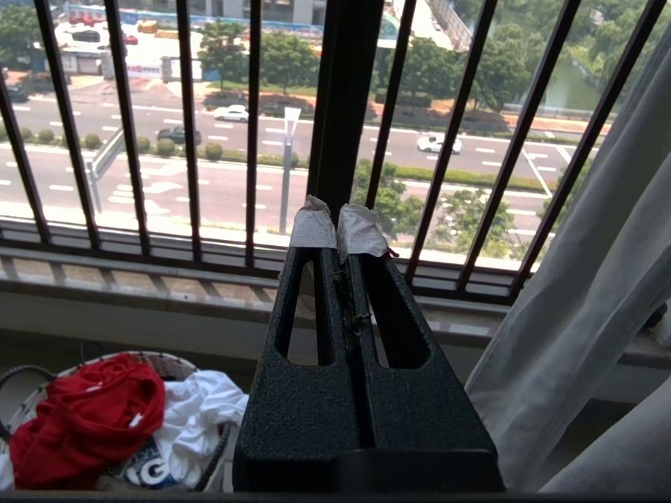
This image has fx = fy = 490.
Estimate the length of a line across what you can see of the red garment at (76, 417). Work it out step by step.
Physical size ~ 16.7 cm
Edges: (49, 385), (114, 463)
Size in the image = sqrt((114 - 49)**2 + (463 - 385)**2) = 102 px
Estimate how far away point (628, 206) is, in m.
0.524
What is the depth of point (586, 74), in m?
0.848
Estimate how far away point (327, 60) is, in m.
0.867
